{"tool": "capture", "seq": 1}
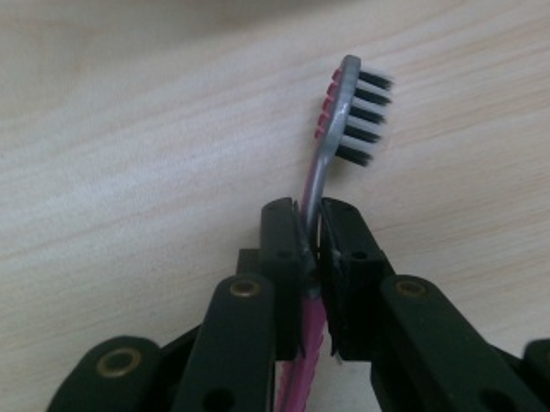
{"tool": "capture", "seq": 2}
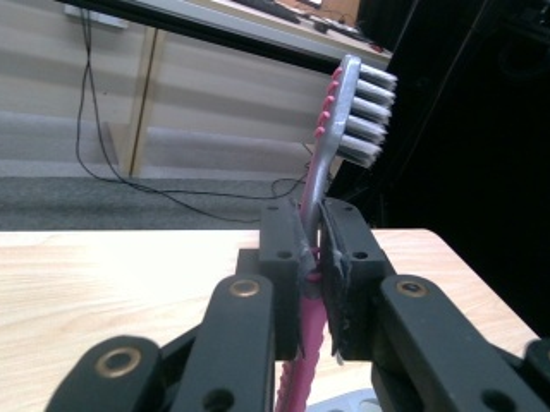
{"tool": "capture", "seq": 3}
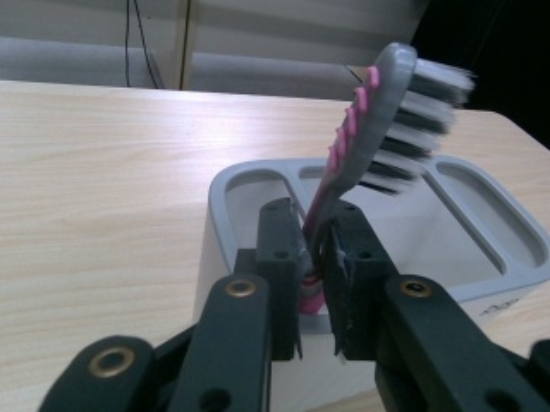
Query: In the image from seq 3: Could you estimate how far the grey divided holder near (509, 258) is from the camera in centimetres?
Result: around 15.4 centimeters
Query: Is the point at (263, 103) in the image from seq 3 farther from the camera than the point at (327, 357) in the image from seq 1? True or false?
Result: true
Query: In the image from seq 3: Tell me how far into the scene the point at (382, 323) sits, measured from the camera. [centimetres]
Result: around 7.5 centimeters
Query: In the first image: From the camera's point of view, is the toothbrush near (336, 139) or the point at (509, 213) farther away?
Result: the point at (509, 213)
